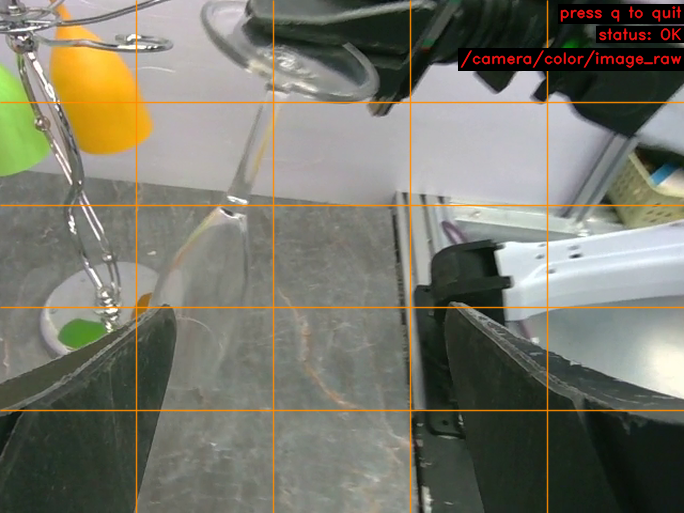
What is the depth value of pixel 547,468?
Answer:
Around 8.5cm
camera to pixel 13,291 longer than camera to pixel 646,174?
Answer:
No
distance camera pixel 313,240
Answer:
Around 65.5cm
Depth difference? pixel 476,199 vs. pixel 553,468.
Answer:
Around 68.6cm
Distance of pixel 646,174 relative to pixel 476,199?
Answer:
Around 25.4cm
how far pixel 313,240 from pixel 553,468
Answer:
Around 58.1cm
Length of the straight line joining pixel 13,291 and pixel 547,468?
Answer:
Around 61.0cm
